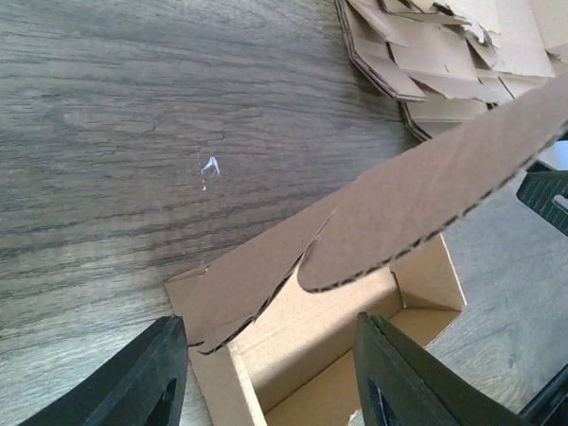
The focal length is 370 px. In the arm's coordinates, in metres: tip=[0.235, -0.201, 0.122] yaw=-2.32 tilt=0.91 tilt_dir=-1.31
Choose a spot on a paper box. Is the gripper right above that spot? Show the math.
Paper box: at (266, 379)
Spot straight below the gripper: (142, 328)
Error right in the picture ~ 0.074 m
Error up in the picture ~ -0.030 m
Picture right, in the arm's axes = (cos(yaw), sin(yaw)) = (cos(-2.32), sin(-2.32)) = (-0.681, -0.732)
Picture up, in the arm's axes = (-sin(yaw), cos(yaw)) = (0.732, -0.681)
Move = error right * picture right + error up * picture up = 0.074 * (-0.681, -0.732) + (-0.030) * (0.732, -0.681) = (-0.072, -0.034) m
Goal = tip + move = (0.235, -0.201) + (-0.072, -0.034) = (0.163, -0.235) m
Distance to move = sqrt((-0.072)**2 + (-0.034)**2) = 0.080 m
Lined up (within 0.02 m)? 0.080 >= 0.02, so no
